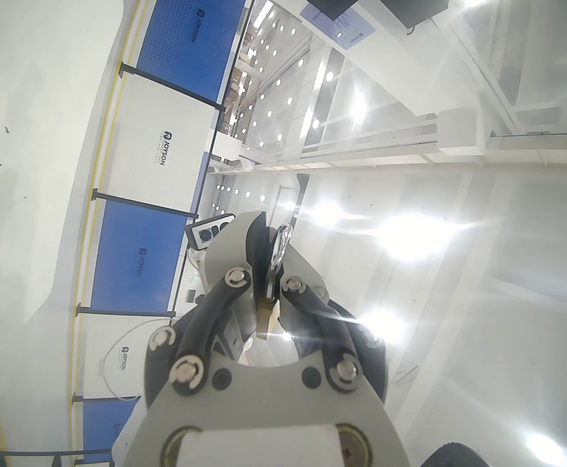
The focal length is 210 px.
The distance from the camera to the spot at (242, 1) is 240 cm.
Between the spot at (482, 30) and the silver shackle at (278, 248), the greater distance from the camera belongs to the spot at (482, 30).
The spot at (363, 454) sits 5 cm from the camera.
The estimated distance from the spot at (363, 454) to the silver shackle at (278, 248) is 8 cm.
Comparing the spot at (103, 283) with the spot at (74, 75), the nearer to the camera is the spot at (74, 75).
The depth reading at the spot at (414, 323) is 362 cm.
